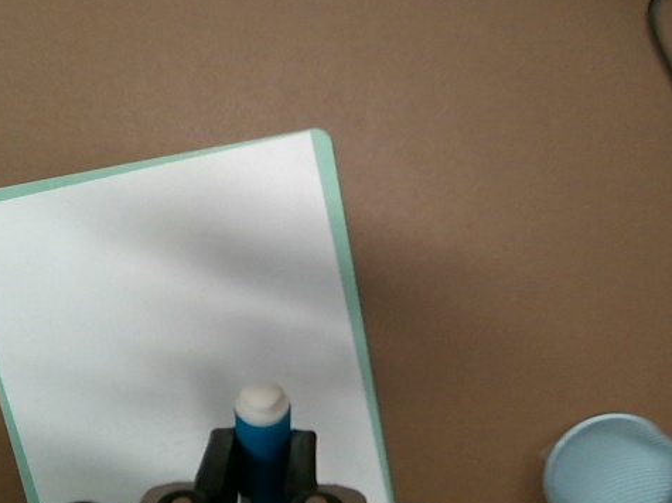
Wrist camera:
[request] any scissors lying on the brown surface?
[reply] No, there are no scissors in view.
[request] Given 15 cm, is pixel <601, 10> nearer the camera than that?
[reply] No.
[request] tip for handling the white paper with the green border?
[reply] Keep it flat, don't crease it.
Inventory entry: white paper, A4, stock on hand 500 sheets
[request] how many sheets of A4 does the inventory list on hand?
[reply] The inventory lists 500 sheets on hand.
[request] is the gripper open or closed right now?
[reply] It's closed around a blue object with a white end.
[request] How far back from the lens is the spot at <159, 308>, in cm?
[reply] 31.5
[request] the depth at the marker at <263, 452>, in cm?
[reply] 14.4
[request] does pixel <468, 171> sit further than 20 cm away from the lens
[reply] Yes.
